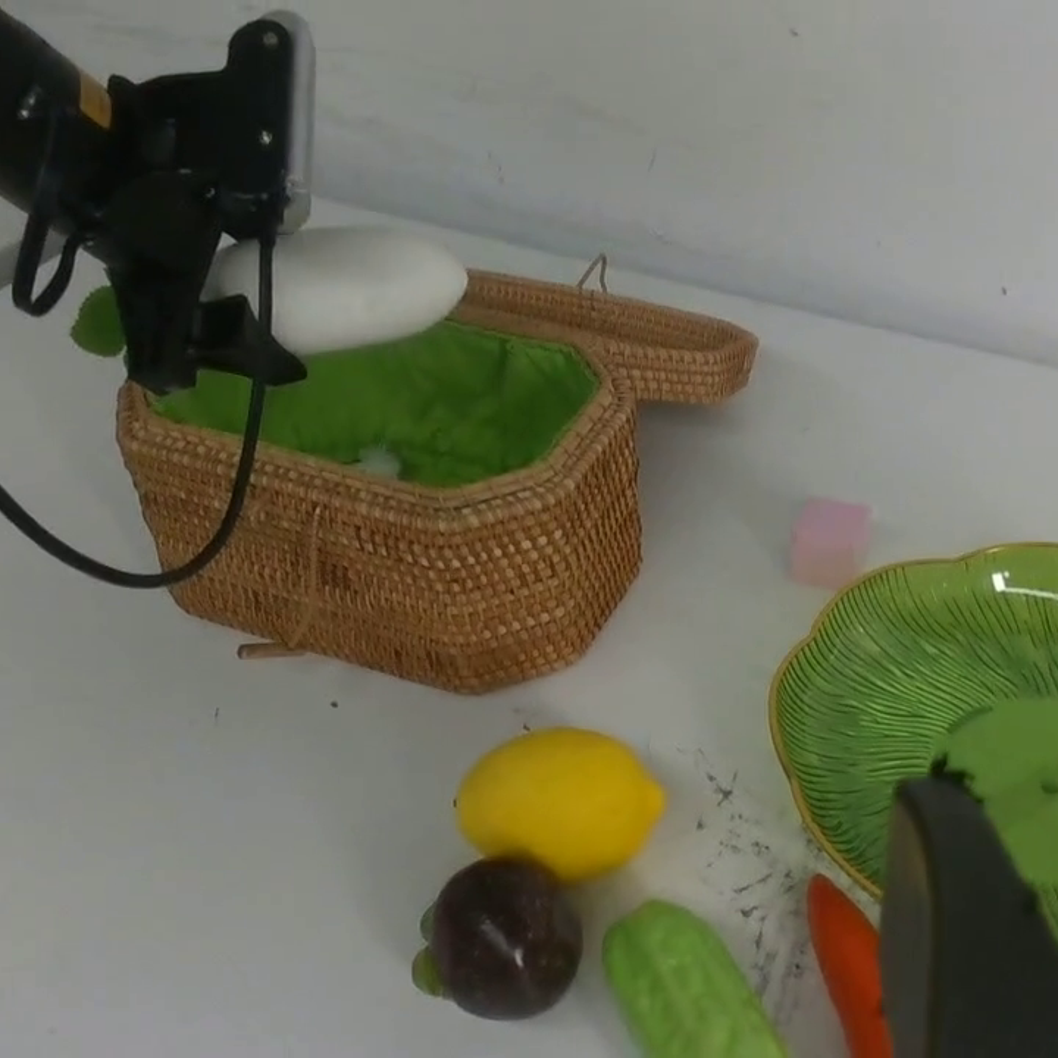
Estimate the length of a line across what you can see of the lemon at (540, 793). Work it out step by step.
Actual size ≈ 8.2 cm
Opposite edges: (470, 769), (649, 831)
Size in pixels = √((649 − 470)² + (831 − 769)²) = 189 px
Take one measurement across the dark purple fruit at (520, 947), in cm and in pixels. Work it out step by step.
Actual size ≈ 6.2 cm
Opposite edges: (435, 901), (574, 976)
Size in pixels = √((574 − 435)² + (976 − 901)²) = 158 px
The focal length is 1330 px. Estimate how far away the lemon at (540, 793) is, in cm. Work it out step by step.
Distance = focal length × actual size / size in pixels = 1330 × 8.2 / 189 = 57.7 cm
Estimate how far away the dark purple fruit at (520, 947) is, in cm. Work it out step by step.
Distance = focal length × actual size / size in pixels = 1330 × 6.2 / 158 = 52.2 cm
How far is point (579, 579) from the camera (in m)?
0.659
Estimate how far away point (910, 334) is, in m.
0.917
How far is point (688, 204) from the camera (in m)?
0.948
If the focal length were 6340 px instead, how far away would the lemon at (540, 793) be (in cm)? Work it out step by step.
Distance = focal length × actual size / size in pixels = 6340 × 8.2 / 189 = 275.1 cm
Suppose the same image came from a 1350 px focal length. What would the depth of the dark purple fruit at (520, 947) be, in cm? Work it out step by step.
Distance = focal length × actual size / size in pixels = 1350 × 6.2 / 158 = 53.0 cm
